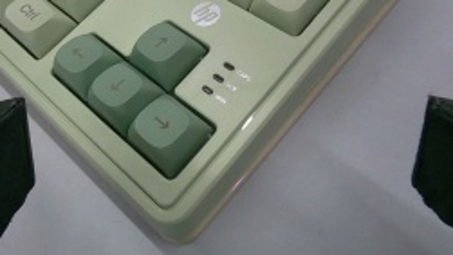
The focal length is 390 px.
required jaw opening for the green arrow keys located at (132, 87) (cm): 1.6
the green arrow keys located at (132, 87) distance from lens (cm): 11.4
